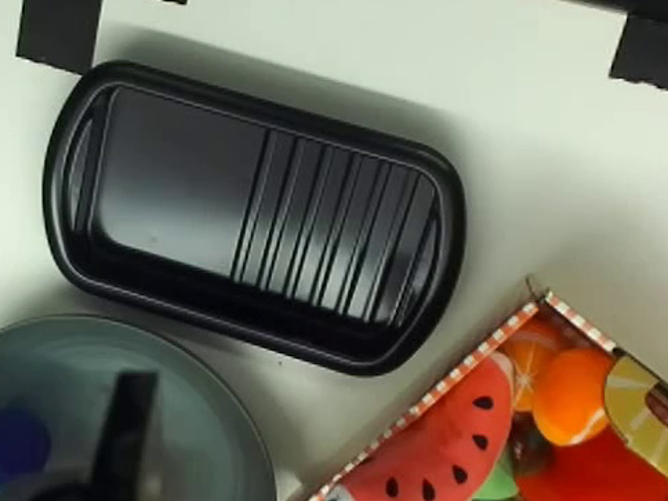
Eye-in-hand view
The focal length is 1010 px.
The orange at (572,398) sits fifty-five centimetres from the camera.
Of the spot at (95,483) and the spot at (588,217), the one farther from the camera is the spot at (588,217).
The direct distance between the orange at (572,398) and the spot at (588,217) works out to twelve centimetres.
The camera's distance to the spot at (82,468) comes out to seventy-two centimetres.
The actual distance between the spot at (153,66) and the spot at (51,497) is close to fifty-one centimetres.
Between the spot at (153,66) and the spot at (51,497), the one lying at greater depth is the spot at (153,66).
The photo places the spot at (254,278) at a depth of sixty-six centimetres.
